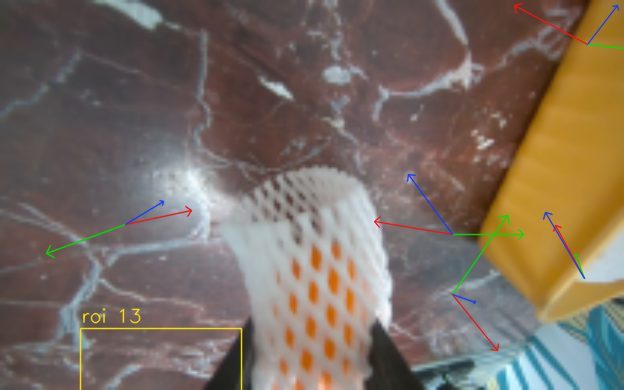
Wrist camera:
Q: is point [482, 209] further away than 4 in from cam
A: Yes.
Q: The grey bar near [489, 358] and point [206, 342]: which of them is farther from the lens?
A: The grey bar near [489, 358].
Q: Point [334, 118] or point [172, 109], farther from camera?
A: Point [334, 118].
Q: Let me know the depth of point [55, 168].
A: 3.4 in.
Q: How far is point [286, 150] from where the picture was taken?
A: 4.4 in.
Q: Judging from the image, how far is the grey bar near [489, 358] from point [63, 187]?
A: 26.7 in.
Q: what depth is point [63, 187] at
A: 3.6 in.
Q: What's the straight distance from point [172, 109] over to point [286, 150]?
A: 2.0 in.
